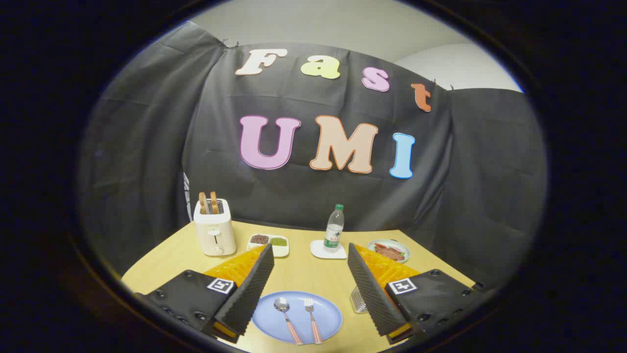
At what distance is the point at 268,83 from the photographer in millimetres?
676

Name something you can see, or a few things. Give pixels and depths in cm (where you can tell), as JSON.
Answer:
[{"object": "cream toaster", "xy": [214, 226], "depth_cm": 38.1}, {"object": "pale wooden tabletop", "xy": [303, 274], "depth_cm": 42.3}, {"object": "water bottle", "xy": [334, 228]}, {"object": "small plate", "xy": [390, 250], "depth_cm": 56.3}, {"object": "white coaster", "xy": [327, 251], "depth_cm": 57.7}, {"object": "wire cutlery holder", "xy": [358, 300]}]

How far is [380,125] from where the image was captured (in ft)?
2.655

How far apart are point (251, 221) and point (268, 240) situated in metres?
0.296

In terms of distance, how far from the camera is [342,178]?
0.828 m

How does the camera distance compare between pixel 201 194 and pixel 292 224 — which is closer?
pixel 201 194

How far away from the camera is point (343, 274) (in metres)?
0.442

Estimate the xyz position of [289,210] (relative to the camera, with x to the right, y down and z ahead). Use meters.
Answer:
(-0.142, 0.163, 0.822)

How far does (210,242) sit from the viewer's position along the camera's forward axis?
381 millimetres

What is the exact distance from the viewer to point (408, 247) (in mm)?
625

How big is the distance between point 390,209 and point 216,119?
45.04 inches

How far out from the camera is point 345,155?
80.9cm

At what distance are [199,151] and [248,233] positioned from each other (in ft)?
1.891

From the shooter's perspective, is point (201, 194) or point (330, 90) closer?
point (201, 194)

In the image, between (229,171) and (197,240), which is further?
(229,171)

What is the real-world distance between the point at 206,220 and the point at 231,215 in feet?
1.465

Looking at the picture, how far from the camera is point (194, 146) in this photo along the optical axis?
27.00 inches

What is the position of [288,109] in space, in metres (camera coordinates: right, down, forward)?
(-0.144, -0.427, 0.724)
